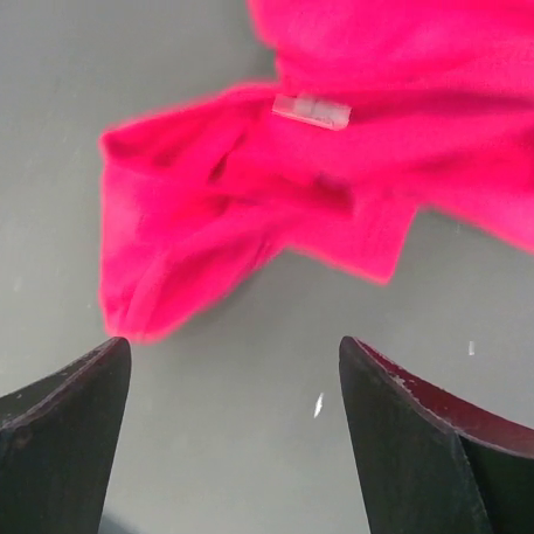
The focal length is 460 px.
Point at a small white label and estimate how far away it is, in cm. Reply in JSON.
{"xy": [330, 116], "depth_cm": 17.7}
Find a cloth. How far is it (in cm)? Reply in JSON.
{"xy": [483, 105], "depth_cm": 15.9}
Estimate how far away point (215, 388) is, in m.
0.251
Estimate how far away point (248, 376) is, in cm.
25.1
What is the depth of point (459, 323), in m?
0.250
